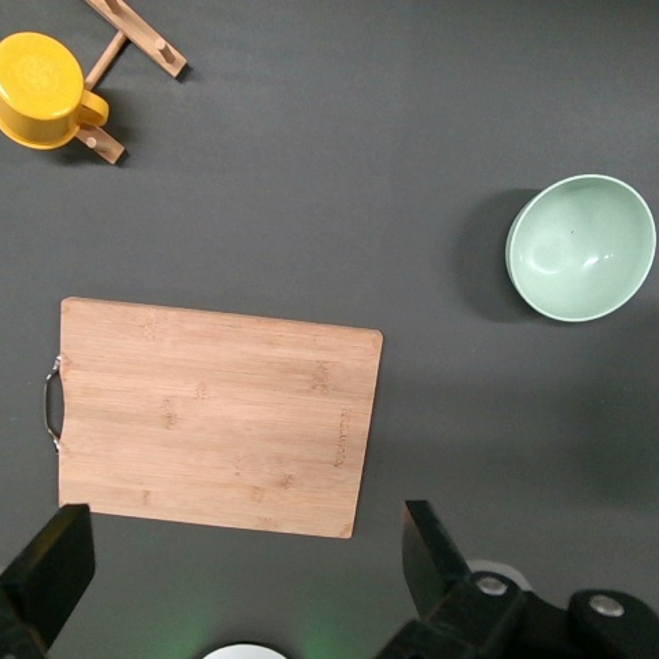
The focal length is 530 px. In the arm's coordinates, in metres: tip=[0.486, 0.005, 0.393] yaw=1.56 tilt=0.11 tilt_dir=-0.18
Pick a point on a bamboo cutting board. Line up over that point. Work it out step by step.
Bamboo cutting board: pixel (221, 419)
Where the gripper would land: (279, 324)
Error right in the picture: about -0.064 m
Error up in the picture: about -0.102 m
Picture right, in the arm's axes = (cos(yaw), sin(yaw)) = (cos(1.56), sin(1.56)) = (0.011, 1.000)
Picture up, in the arm's axes = (-sin(yaw), cos(yaw)) = (-1.000, 0.011)
Move = error right * picture right + error up * picture up = -0.064 * (0.011, 1.000) + (-0.102) * (-1.000, 0.011) = (0.101, -0.065) m
Goal = tip + move = (0.486, 0.005) + (0.101, -0.065) = (0.587, -0.060) m
Distance to move = sqrt(0.101^2 + (-0.065)^2) = 0.120 m
Lined up already (within 0.02 m)? 0.120 >= 0.02, so no
